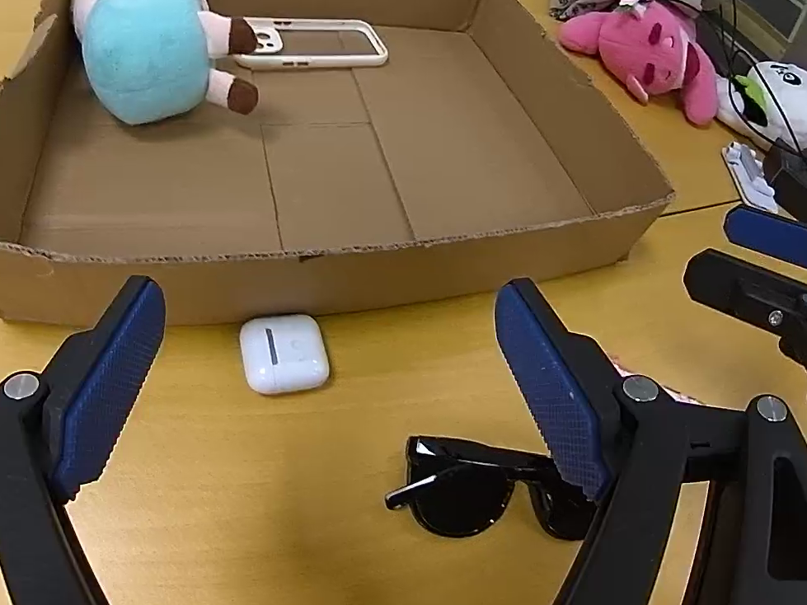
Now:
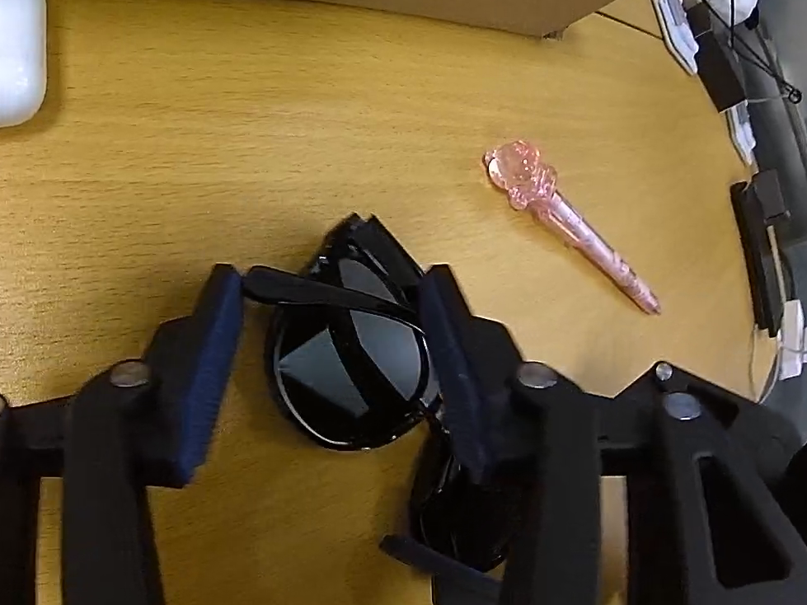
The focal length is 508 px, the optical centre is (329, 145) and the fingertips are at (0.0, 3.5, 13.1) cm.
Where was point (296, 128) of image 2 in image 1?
[457, 370]
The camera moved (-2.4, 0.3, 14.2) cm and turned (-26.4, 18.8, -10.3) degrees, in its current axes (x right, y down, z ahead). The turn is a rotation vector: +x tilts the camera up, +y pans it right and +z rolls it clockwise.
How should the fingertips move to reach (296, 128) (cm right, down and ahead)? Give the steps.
Same point in image 1: (457, 370)
Lens distortion: too large to triangulate
Estimated depth ≈ 15.5 cm
Right of the camera = (x − centre x) × depth ÷ focal length = (296 − 329) × 15.5 ÷ 508 = -1.0 cm
Down from the camera = (y − centre y) × depth ÷ focal length = (128 − 145) × 15.5 ÷ 508 = -0.5 cm
Offset = (right, down, depth) − fingertips = (-1.0, -0.5, 15.5) − (0.0, 3.5, 13.1) = (-1.0, -4.0, 2.4) cm
Between the fingers? no
